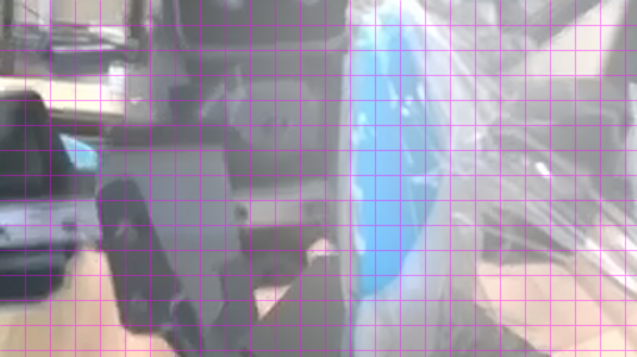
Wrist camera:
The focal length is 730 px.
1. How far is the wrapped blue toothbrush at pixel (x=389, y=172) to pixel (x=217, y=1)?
Roughly 118 mm in a straight line.
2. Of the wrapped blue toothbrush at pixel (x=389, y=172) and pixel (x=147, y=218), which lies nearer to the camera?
The wrapped blue toothbrush at pixel (x=389, y=172) is nearer the lens.
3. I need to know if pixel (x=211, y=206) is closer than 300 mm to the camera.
yes
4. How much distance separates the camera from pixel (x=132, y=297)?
I'd say 179 mm.
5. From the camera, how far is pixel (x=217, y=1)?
Around 177 mm.
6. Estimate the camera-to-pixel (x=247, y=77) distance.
It's about 189 mm away.
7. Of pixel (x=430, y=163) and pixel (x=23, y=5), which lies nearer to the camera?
Pixel (x=430, y=163) is the nearer one.
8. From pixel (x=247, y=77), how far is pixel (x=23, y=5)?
Close to 2419 mm.
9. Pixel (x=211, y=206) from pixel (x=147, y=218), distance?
I'd say 15 mm.
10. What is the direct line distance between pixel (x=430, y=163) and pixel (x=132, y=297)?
About 126 mm, straight-line.
